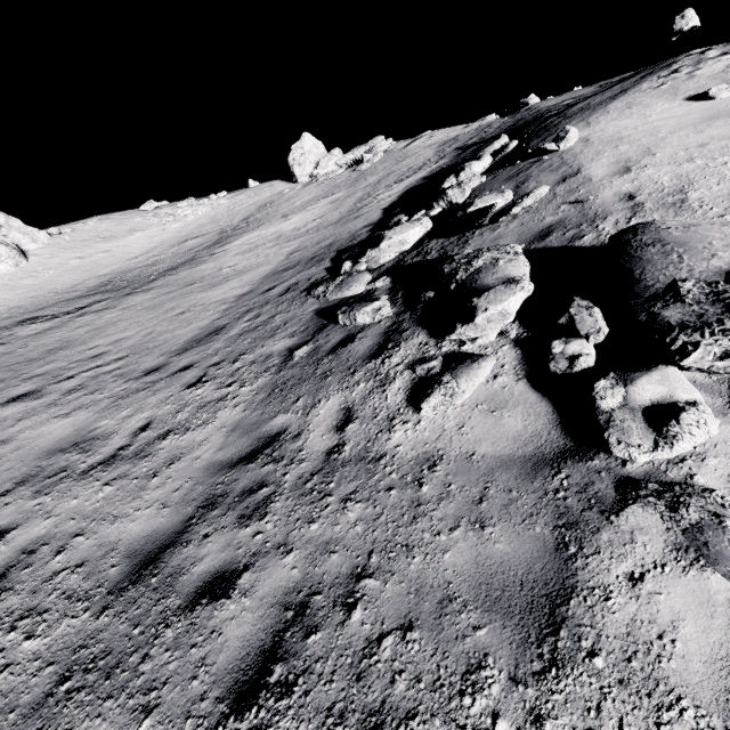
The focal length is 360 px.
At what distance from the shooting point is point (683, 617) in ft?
7.80

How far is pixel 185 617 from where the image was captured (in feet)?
11.3

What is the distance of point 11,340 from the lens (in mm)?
14875

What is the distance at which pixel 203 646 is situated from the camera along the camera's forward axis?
3172 millimetres

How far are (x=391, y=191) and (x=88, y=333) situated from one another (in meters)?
13.6

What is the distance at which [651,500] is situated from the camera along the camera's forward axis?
297 cm

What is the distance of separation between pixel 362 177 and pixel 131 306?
1444 centimetres

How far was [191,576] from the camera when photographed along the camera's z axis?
3.84 metres

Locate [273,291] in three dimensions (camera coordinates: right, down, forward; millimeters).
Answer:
(-2810, -2252, 11172)

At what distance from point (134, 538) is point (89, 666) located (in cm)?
141

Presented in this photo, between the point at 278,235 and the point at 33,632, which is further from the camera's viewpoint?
the point at 278,235

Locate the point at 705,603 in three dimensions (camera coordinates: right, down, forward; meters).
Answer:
(2.24, 1.57, 2.40)

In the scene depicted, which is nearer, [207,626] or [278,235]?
[207,626]

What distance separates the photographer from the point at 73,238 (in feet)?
92.5

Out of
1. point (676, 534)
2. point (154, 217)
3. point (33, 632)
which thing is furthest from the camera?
point (154, 217)

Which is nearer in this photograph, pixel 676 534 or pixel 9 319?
pixel 676 534

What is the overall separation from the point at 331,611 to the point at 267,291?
9.82 metres

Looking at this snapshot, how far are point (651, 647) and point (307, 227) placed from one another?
60.1ft

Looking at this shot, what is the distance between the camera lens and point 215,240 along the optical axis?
22.7m

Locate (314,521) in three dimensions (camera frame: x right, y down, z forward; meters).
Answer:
(-0.55, 1.69, 3.93)

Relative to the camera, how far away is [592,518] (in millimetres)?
3031

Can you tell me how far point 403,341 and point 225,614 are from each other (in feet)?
13.3

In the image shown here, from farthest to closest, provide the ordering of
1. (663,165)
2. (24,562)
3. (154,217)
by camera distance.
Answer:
(154,217)
(663,165)
(24,562)
